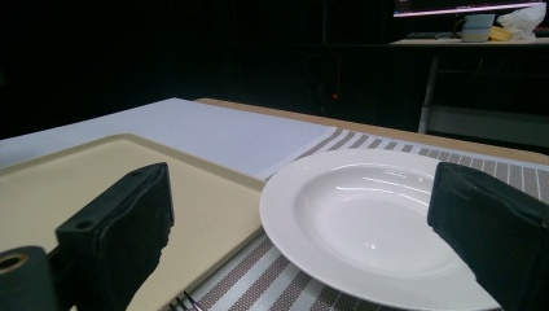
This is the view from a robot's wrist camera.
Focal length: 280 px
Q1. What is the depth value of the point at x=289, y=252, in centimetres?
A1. About 19.2 cm.

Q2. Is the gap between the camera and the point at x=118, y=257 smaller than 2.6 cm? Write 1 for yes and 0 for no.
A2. 0

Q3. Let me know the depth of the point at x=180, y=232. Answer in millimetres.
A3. About 265 mm from the camera.

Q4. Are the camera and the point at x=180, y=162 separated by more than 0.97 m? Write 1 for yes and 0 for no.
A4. 0

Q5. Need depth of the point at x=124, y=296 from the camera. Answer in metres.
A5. Depth: 0.064 m.

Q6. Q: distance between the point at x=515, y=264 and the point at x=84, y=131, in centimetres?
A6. Around 65.9 cm.

